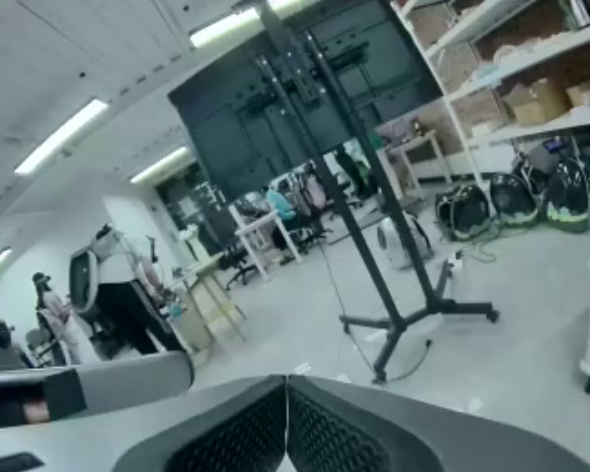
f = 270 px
(1) Give me the depth of point (187, 26).
Solution: 2.29 m
(2) What's the distance between point (189, 109) and point (189, 127)?
Solution: 0.10 m
(3) how far away is point (189, 127) from the camera in this shot
Solution: 1.32 m
